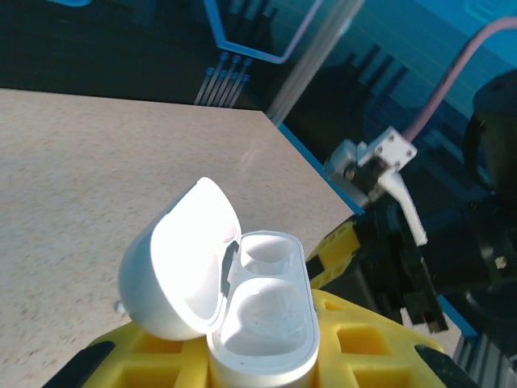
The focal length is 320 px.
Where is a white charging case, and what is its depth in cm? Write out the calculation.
Location: (196, 279)
Endpoints: (147, 226), (316, 359)
Size in the image = sqrt((316 - 147)^2 + (359 - 226)^2) = 215 px
Actual size: about 4.0 cm
Depth = focal length * actual size / size in the image = 320 * 4.0 / 215 = 6.0 cm
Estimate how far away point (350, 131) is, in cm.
80.1
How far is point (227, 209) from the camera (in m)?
0.097
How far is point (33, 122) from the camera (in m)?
0.444
